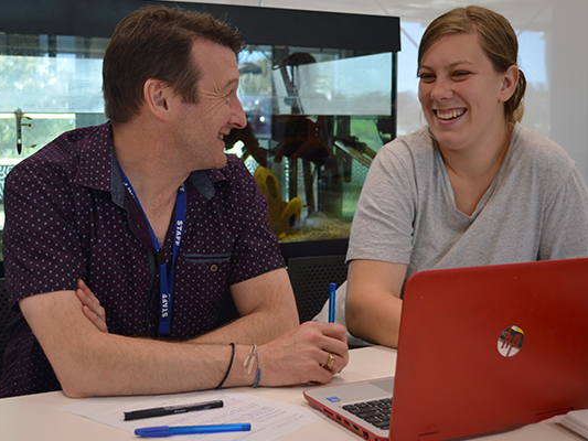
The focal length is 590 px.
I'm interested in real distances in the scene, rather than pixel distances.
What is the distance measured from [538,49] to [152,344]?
11.3 ft

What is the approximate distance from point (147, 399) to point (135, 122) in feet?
2.32

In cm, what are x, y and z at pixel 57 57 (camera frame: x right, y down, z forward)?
(-98, -68, 246)

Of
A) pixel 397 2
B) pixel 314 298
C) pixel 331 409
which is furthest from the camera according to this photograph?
pixel 397 2

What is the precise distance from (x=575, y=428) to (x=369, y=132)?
2274 mm

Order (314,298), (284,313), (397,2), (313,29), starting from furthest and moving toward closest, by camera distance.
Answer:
(397,2) → (313,29) → (314,298) → (284,313)

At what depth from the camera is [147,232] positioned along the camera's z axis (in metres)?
1.41

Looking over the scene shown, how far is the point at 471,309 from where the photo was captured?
31.5 inches

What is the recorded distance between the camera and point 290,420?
0.95 m

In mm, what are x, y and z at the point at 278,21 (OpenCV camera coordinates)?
(-67, -869, 2560)

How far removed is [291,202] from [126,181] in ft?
5.04

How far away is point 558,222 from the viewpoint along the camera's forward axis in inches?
64.6

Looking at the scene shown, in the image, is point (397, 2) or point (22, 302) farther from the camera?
point (397, 2)

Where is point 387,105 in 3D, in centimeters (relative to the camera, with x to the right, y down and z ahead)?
(49, -60, 305)

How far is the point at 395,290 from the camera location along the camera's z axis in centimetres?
158

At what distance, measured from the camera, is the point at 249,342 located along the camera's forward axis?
137 cm

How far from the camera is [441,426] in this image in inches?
32.8

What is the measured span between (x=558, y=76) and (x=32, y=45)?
10.3ft

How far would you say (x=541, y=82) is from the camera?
379 cm

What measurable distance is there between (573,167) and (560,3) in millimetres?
2604

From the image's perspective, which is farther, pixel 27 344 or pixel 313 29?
pixel 313 29

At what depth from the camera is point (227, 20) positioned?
8.07 ft

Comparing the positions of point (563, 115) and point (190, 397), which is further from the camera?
point (563, 115)
